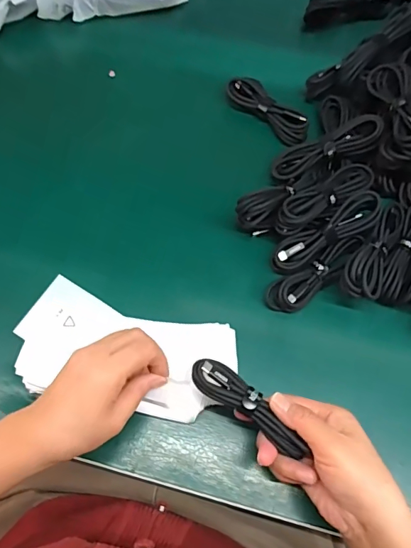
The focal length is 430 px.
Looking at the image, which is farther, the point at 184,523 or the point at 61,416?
the point at 184,523

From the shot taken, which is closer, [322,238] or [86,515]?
[86,515]

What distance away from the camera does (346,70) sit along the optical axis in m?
0.51

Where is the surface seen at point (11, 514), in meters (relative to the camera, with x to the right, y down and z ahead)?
(-0.191, 0.237, 0.388)

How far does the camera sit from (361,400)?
43.0 centimetres

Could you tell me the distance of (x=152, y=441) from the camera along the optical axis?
1.220 feet

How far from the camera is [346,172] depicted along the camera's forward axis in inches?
18.29

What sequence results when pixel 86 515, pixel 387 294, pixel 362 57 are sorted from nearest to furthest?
pixel 86 515 < pixel 387 294 < pixel 362 57

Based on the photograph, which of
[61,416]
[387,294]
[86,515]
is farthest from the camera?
[387,294]

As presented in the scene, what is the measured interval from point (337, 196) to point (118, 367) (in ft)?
0.89

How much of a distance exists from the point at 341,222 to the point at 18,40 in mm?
471

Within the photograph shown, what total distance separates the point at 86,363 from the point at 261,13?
1.720 ft

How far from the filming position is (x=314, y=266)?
1.433ft

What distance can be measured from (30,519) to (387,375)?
0.37 meters

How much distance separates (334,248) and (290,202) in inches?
2.54

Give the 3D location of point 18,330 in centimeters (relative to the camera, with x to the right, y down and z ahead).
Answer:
(-17.1, 5.2, 37.8)

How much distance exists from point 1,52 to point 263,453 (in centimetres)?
57.9

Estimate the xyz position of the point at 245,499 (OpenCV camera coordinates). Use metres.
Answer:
(0.034, 0.195, 0.355)

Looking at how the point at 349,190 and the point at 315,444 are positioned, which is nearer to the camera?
the point at 315,444

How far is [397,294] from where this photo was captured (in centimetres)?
41.6

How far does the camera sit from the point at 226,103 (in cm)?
54.4

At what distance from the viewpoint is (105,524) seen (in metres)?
0.34

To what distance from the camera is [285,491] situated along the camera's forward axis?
363 millimetres
